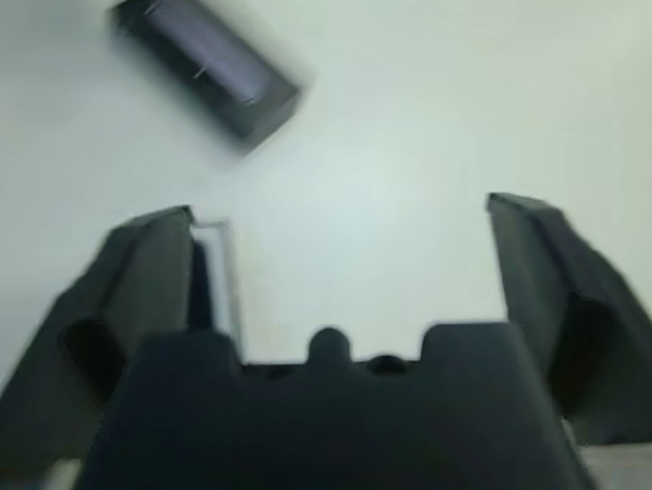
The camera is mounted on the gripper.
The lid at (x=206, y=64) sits 0.258 metres from the camera.
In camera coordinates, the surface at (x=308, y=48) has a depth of 0.316 metres.
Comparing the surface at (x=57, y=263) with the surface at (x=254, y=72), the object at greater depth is the surface at (x=254, y=72).
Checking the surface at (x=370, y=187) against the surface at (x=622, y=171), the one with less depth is the surface at (x=370, y=187).
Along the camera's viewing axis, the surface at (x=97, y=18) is 0.274 metres out.
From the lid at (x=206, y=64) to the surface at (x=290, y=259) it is 0.124 metres.
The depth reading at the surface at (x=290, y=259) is 0.262 metres.
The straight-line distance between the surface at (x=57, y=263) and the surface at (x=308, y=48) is 0.214 metres.
